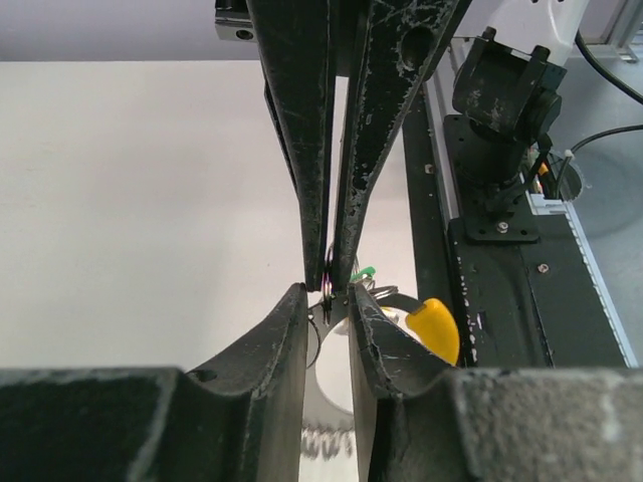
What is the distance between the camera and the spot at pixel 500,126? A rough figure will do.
around 36 centimeters
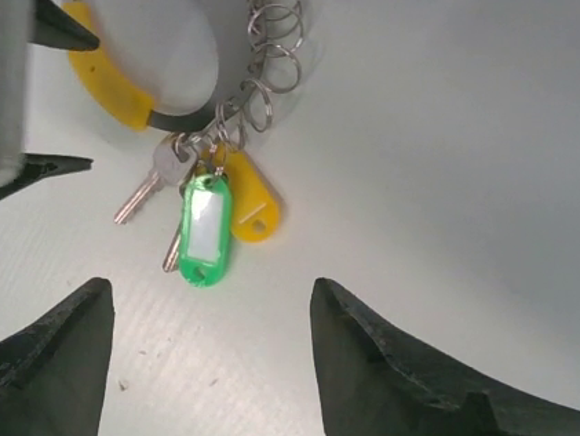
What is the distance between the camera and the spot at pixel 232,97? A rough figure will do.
around 26 centimeters
